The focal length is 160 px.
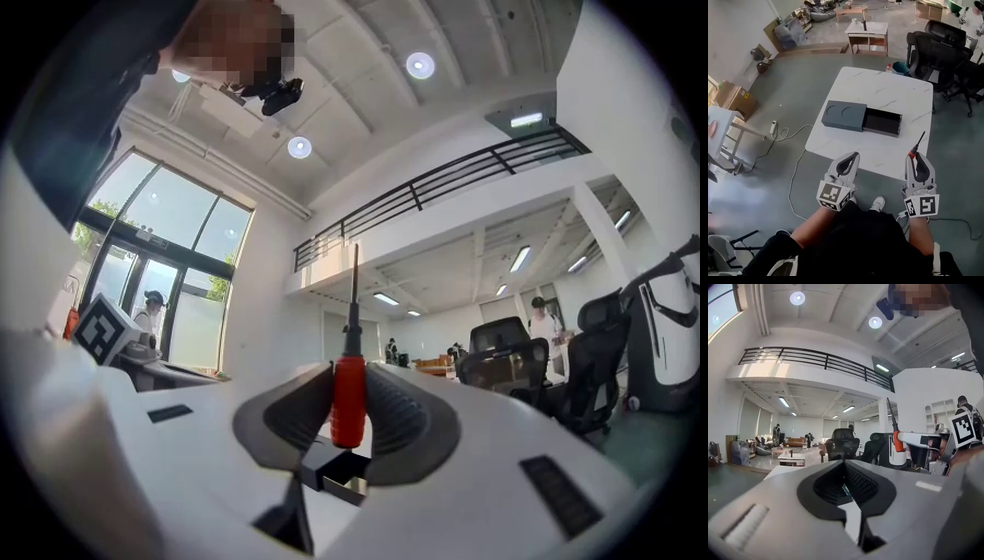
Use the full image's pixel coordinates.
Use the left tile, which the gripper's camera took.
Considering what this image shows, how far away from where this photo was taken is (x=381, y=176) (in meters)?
3.27

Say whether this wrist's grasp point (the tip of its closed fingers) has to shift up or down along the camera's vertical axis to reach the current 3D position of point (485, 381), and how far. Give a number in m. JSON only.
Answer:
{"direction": "down", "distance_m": 0.482}

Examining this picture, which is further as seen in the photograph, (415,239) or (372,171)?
(372,171)

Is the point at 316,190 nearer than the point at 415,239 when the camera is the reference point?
No

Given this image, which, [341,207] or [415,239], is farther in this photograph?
[341,207]

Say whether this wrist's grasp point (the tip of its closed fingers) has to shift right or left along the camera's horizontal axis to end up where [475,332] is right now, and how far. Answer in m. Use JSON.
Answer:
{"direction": "right", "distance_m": 0.679}

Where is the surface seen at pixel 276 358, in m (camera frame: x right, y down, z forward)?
(-1.576, 1.591, 3.022)

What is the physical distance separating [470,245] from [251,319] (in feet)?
14.27

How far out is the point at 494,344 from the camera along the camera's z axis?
0.67 meters

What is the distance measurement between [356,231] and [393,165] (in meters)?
1.84

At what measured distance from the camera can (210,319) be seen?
2474mm

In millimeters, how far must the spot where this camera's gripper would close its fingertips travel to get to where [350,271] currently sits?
2663

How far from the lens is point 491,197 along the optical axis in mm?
1564

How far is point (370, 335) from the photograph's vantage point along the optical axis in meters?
5.94

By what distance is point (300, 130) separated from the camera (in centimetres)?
328.5

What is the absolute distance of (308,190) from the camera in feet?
14.99

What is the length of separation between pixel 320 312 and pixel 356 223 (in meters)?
2.49

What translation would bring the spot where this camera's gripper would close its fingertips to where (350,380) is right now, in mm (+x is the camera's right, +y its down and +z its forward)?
(5, 11, -9)

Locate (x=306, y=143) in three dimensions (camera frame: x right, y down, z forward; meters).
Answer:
(-1.025, -3.079, 2.955)

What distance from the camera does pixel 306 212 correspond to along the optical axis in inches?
173.72

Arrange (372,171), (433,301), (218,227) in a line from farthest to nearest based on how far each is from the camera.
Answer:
(433,301)
(372,171)
(218,227)

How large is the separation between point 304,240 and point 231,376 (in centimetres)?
351.5

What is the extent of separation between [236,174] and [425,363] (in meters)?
8.56

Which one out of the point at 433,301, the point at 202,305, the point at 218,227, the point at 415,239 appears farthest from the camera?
the point at 433,301

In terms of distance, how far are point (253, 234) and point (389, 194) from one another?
304.5 cm

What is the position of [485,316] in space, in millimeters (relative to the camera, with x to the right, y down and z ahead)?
(4686, 1257, 4790)

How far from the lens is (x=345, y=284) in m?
3.88
